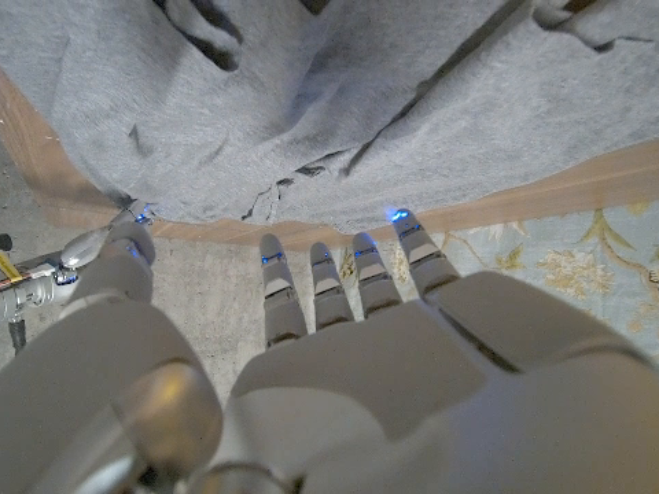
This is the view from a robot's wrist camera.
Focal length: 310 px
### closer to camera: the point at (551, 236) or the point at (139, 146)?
the point at (139, 146)

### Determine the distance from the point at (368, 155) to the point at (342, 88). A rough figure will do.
69 millimeters

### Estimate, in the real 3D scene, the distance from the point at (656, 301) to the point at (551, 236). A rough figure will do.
149 millimeters

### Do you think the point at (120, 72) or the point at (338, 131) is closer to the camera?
the point at (120, 72)

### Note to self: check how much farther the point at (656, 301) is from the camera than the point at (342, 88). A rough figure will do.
283 millimeters

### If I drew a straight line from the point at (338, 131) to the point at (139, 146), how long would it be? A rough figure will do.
164 millimeters

